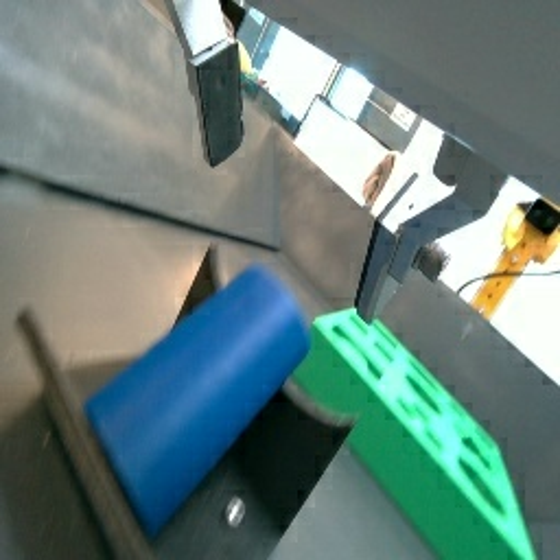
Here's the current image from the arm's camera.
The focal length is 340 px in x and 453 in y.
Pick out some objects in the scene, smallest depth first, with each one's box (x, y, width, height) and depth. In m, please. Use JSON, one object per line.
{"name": "blue cylinder", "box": [85, 265, 226, 271], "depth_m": 0.135}
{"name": "green plastic block", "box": [293, 308, 243, 252], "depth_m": 0.296}

